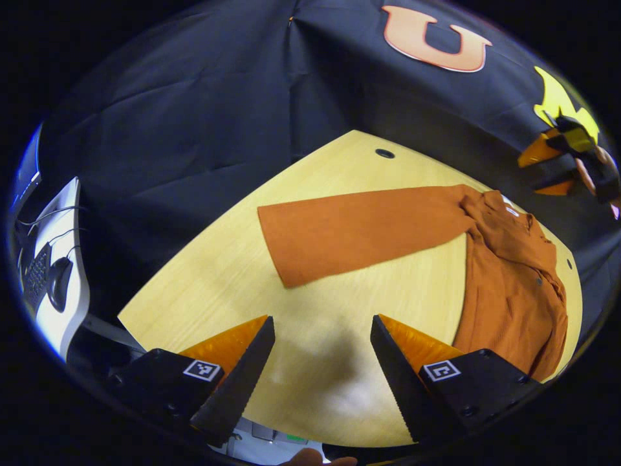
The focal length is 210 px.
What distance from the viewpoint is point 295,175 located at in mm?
358

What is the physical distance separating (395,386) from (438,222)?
1.001ft

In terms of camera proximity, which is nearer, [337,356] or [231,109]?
[337,356]

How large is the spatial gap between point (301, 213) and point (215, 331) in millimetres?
196

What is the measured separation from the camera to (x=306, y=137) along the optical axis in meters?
0.636

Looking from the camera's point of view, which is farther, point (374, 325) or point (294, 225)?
point (294, 225)

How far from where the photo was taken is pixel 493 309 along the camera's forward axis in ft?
0.598

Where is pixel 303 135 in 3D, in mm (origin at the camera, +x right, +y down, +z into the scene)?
(-29, -373, 629)

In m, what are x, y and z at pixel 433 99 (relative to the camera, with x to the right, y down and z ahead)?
(0.306, -0.398, 0.353)

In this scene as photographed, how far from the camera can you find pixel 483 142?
357 millimetres

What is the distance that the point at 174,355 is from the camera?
0.067 meters

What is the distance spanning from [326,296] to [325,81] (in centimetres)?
65.8

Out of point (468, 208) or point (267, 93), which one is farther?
point (267, 93)

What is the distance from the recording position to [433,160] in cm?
50.1

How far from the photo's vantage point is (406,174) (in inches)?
16.25

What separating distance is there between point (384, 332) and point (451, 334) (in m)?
0.139

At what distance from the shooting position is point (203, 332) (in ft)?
0.503

